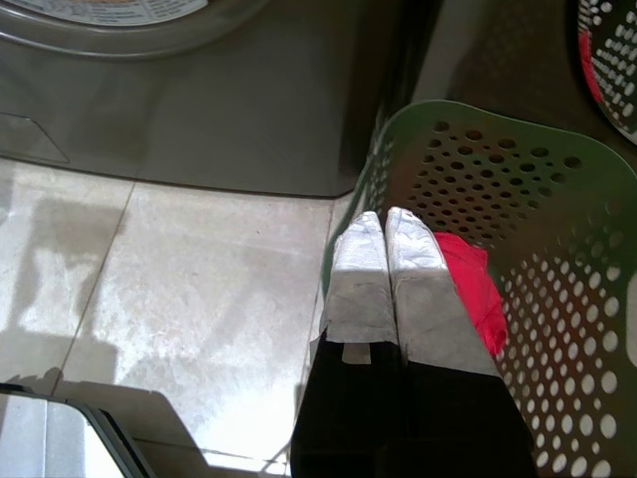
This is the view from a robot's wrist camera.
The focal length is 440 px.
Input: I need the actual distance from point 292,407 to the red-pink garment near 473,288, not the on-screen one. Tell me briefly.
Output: I get 331 millimeters.
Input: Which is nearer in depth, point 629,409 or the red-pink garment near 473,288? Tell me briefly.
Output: It's point 629,409.
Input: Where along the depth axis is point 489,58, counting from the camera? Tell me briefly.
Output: I'd estimate 419 millimeters.
